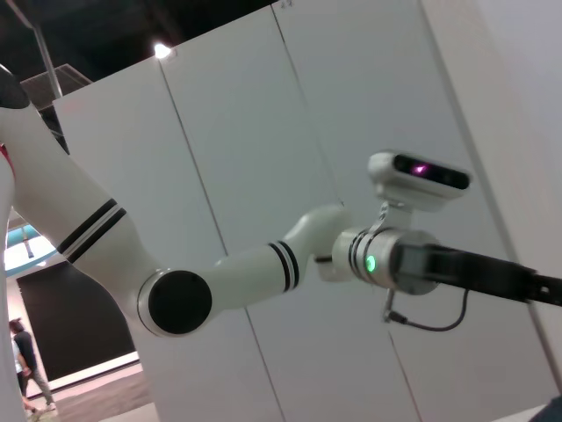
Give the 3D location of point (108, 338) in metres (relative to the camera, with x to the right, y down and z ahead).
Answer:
(-1.518, 1.071, 4.553)

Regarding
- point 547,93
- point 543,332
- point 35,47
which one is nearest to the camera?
point 547,93

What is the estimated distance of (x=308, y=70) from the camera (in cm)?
136.9

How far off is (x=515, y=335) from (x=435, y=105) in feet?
1.93

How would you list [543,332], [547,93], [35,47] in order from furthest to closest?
[35,47]
[543,332]
[547,93]

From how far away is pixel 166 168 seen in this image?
4.647ft

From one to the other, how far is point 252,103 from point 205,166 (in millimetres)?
206

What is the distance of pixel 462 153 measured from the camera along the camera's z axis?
1.31 m

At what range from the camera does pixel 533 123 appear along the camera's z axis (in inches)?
37.68

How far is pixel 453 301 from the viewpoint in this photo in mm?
1314

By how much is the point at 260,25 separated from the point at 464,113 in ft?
1.85

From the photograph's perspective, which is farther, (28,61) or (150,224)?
(28,61)

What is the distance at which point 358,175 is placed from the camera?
4.422ft

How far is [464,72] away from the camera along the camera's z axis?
120.1cm

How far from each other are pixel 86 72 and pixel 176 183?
8.983 ft

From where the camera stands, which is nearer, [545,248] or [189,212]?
[545,248]

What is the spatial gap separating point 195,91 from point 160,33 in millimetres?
2895

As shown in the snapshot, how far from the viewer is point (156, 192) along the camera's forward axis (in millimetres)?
1419

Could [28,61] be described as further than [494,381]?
Yes

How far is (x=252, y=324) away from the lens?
1387mm

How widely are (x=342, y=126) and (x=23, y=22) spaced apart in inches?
103.04

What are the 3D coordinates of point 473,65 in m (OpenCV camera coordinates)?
(0.396, -0.313, 1.139)

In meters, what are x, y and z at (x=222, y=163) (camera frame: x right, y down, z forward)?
(-0.170, -0.128, 1.396)
